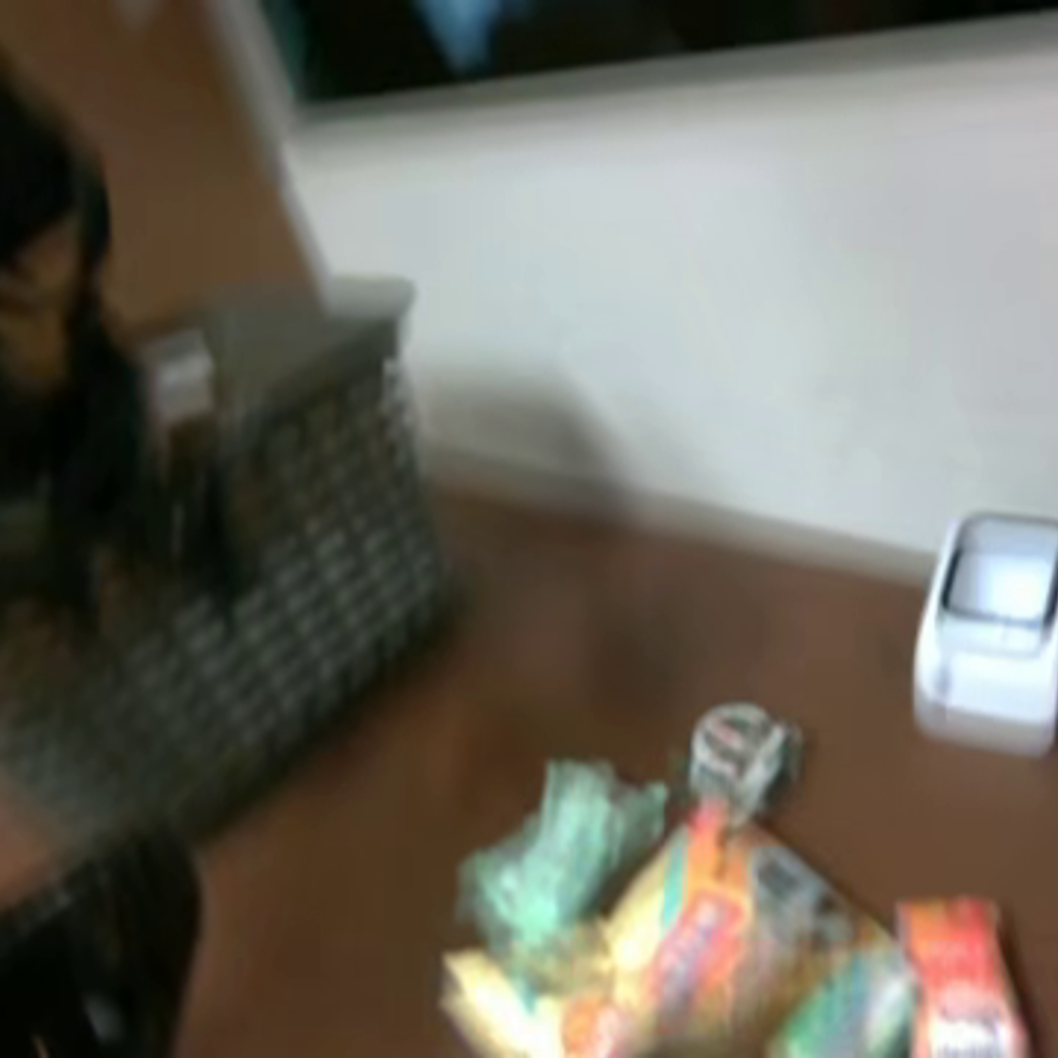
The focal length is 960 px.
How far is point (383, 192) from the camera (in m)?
0.939
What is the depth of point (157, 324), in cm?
99.0
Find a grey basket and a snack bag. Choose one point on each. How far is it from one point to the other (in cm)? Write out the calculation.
Grey basket: at (145, 721), depth ≈ 60.3 cm
Snack bag: at (974, 1003), depth ≈ 43.6 cm
Gap across the image ≈ 48.1 cm
Depth gap = 60.3 − 43.6 = 16.7 cm
Distance = √(gap across the image² + depth gap²) = √(48.1² + 16.7²) = 50.9 cm
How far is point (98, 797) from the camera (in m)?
0.593
